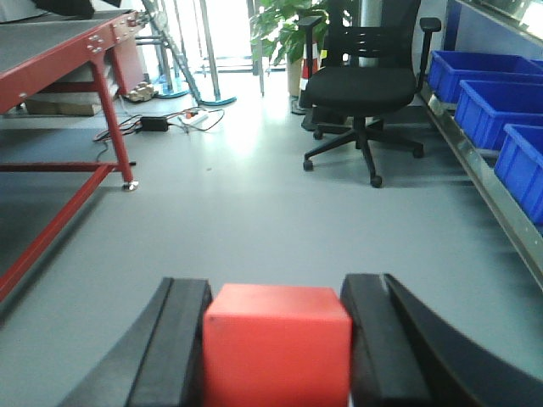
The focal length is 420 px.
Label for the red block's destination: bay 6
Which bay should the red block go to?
The red block should go to bay 6.
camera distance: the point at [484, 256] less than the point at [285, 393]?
No.
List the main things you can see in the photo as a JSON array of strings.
["red block", "black gripper fingers", "red-framed table", "black office chair", "blue bins", "metal rack", "green plant", "power strip", "cables", "floor"]
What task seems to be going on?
Holding or carrying a red block.
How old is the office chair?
Can't tell from the photo.
